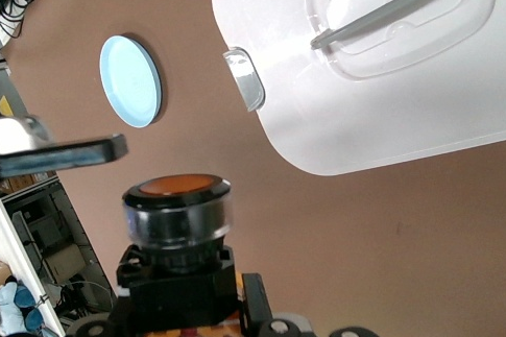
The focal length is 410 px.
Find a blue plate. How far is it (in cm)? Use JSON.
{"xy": [129, 76], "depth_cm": 81.4}
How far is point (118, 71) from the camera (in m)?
0.837
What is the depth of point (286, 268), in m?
0.707
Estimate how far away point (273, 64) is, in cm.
38.0
